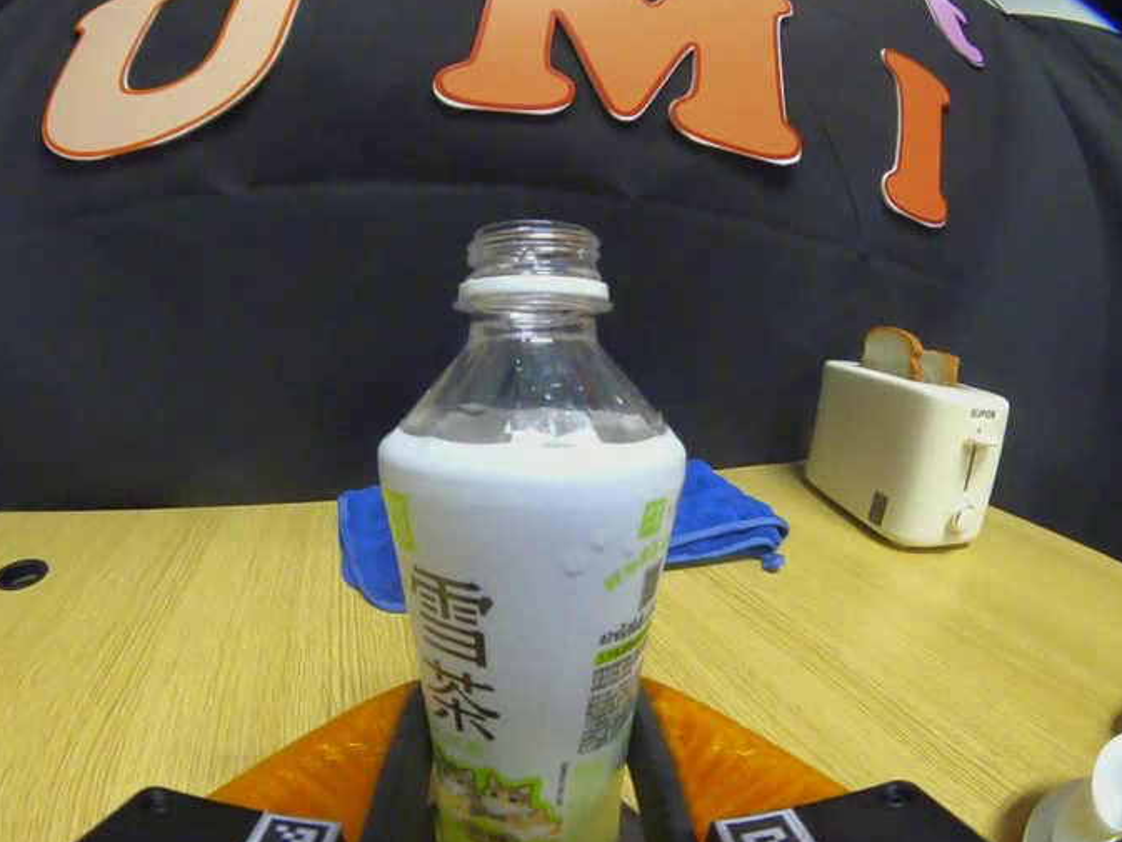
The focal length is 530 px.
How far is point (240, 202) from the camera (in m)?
0.307
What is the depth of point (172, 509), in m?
0.390
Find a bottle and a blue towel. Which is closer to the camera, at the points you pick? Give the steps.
Bottle: at (534, 459), depth ~ 7.3 cm
Blue towel: at (727, 526), depth ~ 35.5 cm
Compare the depths: 7.3 < 35.5
Closer to the camera: bottle
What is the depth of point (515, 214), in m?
0.365
